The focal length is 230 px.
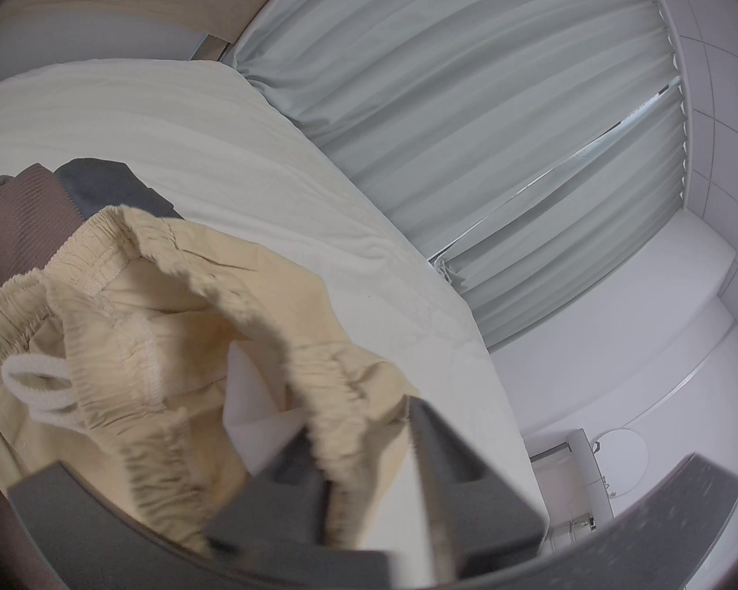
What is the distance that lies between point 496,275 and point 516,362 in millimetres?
972

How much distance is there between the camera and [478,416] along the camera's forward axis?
597 millimetres

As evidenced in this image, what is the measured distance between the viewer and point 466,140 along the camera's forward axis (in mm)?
859

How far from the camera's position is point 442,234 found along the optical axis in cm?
122.7

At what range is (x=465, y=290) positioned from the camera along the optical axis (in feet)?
5.11

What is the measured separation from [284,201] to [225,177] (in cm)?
12.4

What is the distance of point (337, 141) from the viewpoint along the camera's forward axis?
863mm

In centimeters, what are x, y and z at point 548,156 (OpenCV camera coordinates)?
(94.1, -71.0, 88.5)

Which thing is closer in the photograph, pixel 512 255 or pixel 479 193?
pixel 479 193

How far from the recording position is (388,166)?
958 millimetres

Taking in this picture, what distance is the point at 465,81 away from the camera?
2.192 feet

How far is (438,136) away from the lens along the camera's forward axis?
33.56 inches

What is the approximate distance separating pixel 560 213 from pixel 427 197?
87.2 centimetres

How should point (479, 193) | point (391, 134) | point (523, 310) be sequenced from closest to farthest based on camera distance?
point (391, 134) < point (479, 193) < point (523, 310)

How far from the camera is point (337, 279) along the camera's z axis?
0.41m

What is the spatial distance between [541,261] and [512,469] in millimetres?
1383

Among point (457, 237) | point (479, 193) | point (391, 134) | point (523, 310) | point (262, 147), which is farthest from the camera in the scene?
point (523, 310)

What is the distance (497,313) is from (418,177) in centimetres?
129.0

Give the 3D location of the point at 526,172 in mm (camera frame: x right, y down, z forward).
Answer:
(826, -628, 956)

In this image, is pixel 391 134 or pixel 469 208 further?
pixel 469 208

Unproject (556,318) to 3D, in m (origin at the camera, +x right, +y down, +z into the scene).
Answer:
(1.708, 0.234, 1.741)

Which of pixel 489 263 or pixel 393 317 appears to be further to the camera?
pixel 489 263

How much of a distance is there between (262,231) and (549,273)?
189.4cm
